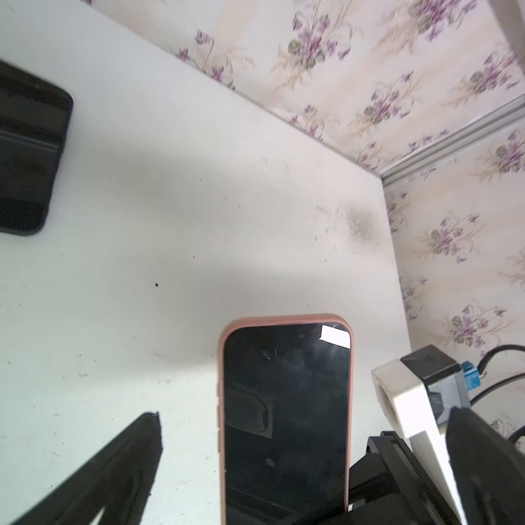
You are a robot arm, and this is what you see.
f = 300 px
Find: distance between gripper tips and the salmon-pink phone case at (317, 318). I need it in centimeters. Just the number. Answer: 7.0
